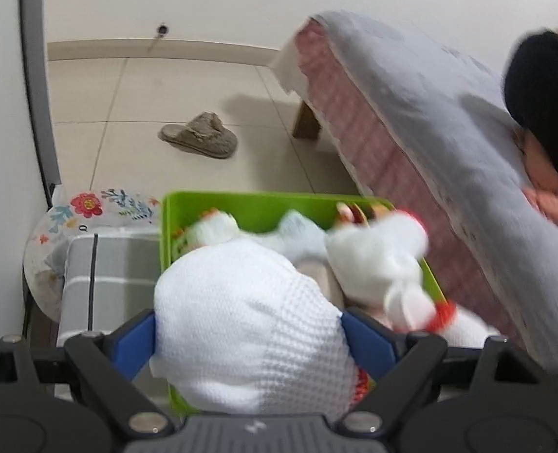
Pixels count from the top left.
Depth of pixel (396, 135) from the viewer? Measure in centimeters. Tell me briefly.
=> The camera is separated from pixel (396, 135) by 64.7cm.
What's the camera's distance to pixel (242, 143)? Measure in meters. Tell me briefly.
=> Measured from the camera, pixel (242, 143) is 1.085m away.
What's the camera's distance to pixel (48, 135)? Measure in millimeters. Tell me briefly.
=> Relative to the camera, pixel (48, 135) sits at a depth of 538mm.
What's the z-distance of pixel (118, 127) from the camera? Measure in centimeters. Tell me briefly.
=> Relative to the camera, pixel (118, 127) sits at a depth of 99.9cm.
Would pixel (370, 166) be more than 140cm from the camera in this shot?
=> nope
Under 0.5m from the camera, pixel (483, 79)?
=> nope
